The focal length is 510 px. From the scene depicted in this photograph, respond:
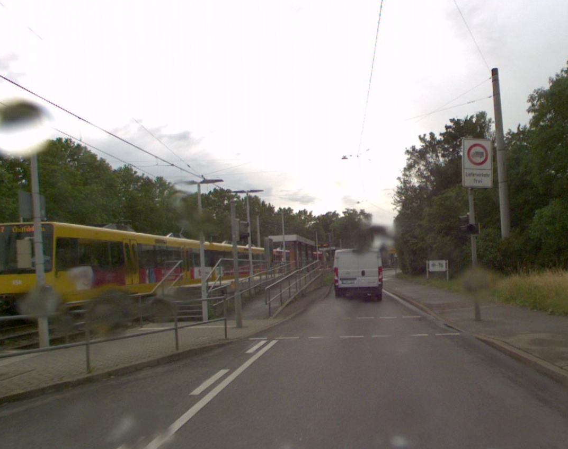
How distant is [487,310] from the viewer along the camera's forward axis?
44.7 ft

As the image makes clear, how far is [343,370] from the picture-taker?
23.1 ft

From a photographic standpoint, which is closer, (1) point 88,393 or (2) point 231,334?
(1) point 88,393

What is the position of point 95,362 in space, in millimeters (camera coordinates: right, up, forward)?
(-2620, -1970, 7646)

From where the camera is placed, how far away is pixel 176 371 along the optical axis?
24.6 feet

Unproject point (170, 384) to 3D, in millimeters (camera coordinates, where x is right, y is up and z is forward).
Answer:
(-1406, -2041, 6725)

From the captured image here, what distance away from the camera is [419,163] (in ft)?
139

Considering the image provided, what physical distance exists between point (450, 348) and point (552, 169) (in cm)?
1878

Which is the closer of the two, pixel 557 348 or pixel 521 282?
pixel 557 348

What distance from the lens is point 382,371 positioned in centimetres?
679

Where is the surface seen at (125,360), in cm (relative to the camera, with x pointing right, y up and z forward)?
(-234, -207, 810)

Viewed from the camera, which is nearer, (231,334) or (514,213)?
(231,334)

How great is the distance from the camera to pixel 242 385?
6437 millimetres

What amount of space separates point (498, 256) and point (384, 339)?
64.2ft

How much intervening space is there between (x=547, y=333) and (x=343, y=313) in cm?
763

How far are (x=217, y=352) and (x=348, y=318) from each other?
5.95 m

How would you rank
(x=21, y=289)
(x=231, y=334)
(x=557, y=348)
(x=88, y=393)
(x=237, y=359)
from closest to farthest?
(x=88, y=393), (x=557, y=348), (x=237, y=359), (x=231, y=334), (x=21, y=289)

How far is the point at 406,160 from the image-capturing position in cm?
4214

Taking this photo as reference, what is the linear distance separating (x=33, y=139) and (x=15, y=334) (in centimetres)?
607

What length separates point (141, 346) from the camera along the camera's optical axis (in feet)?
33.0

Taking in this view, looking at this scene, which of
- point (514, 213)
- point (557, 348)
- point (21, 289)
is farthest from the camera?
point (514, 213)

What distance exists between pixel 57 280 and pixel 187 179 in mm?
6826

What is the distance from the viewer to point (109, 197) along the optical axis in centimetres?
6259
